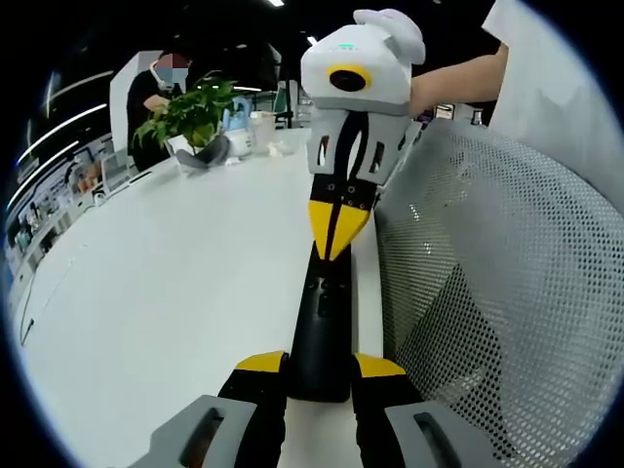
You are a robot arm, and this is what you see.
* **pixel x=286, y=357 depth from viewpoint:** 0.104 meters
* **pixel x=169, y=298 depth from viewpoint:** 0.154 meters
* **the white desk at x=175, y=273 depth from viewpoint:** 0.181 meters
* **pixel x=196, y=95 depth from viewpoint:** 0.385 meters
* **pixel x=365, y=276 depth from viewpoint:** 0.183 meters
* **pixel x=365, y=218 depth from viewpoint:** 0.149 meters
